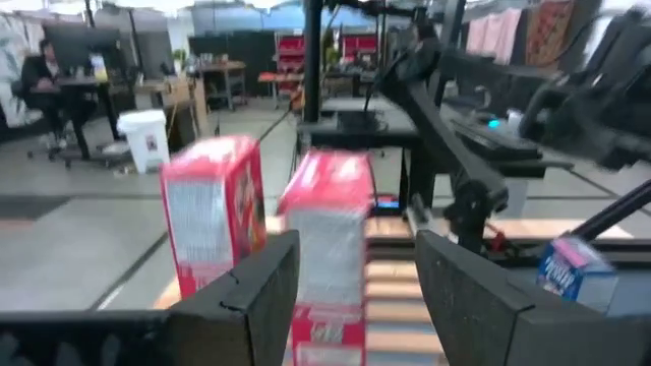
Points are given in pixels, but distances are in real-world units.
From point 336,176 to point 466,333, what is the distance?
118mm

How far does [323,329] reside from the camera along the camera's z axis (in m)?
0.203

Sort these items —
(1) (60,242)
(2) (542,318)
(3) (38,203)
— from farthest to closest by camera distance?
1. (3) (38,203)
2. (1) (60,242)
3. (2) (542,318)

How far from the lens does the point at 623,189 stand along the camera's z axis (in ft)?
9.786

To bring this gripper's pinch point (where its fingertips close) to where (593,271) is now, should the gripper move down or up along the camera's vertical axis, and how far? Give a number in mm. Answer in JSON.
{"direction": "down", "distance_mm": 76}

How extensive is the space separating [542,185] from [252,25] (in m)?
4.735

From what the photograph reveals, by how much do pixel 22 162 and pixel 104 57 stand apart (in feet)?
5.698

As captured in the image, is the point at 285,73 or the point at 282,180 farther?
the point at 285,73

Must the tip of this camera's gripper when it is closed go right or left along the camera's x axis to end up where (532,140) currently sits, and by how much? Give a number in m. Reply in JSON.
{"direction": "right", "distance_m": 0.211}

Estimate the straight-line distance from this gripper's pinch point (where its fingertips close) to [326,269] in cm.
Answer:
8.4

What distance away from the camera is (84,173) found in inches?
136.31

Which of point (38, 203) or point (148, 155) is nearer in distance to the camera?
point (38, 203)

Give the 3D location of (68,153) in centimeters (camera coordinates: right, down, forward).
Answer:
(-292.0, -37.3, 366.4)

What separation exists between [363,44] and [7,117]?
4.705 meters

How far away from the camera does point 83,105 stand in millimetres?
3455

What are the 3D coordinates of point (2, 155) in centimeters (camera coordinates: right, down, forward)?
(-403.1, -38.5, 403.9)

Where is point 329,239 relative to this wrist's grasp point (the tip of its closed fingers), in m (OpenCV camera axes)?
(-0.010, 0.010, 0.069)

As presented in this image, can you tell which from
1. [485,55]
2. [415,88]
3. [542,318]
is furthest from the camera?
[415,88]

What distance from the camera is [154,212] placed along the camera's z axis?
266.6 centimetres

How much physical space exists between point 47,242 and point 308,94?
2.361 meters

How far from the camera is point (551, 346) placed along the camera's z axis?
0.049 m

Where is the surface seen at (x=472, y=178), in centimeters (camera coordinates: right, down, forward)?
(23.1, -1.2, 52.6)

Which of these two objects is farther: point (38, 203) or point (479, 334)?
point (38, 203)

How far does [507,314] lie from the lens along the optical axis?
59mm

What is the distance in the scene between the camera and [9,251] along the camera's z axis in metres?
2.165

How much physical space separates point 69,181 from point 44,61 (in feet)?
4.156

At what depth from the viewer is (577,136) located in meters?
0.317
